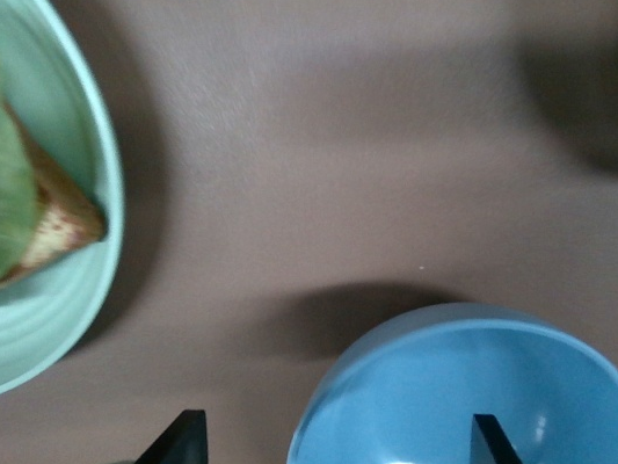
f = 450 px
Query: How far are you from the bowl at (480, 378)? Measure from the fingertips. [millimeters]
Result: 81
